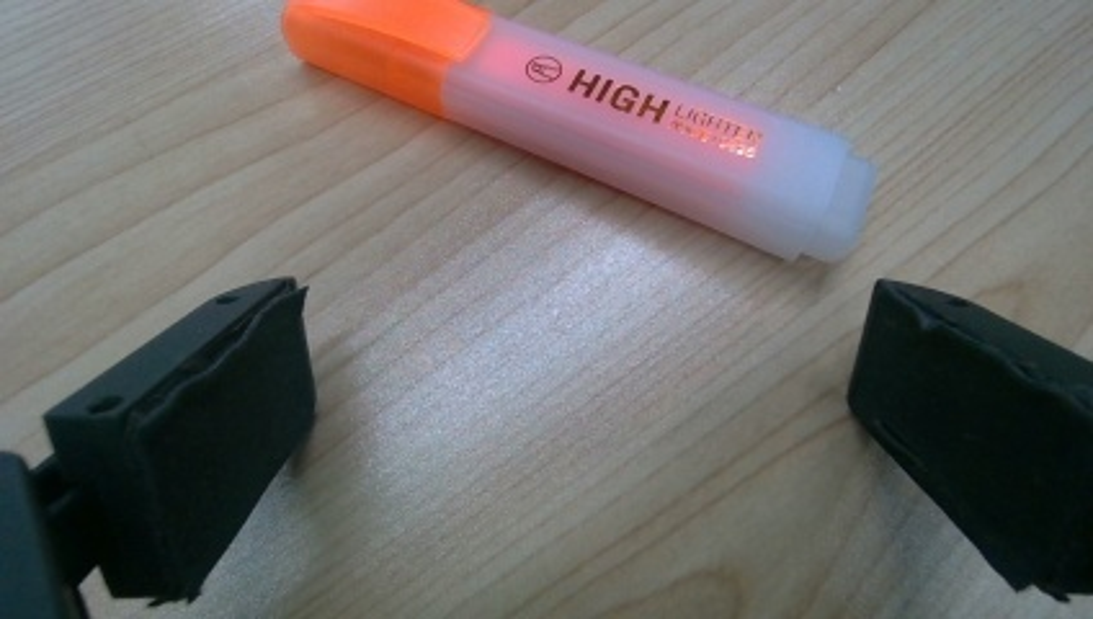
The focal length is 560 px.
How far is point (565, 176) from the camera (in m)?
0.11
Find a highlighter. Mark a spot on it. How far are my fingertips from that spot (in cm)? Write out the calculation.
Where the fingertips would meet: at (597, 341), depth ~ 11.2 cm
Highlighter: at (581, 114), depth ~ 10.3 cm
Forward = object depth - fingertip depth = 10.3 - 11.2 = -0.9 cm
Right of the fingertips ~ -0.4 cm
Down from the fingertips ~ -4.2 cm
Total distance = sqrt(forward**2 + right**2 + down**2) = sqrt((-0.9)**2 + (-0.4)**2 + (-4.2)**2) = 4.3 cm
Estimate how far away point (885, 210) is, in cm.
11.2
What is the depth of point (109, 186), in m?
0.11
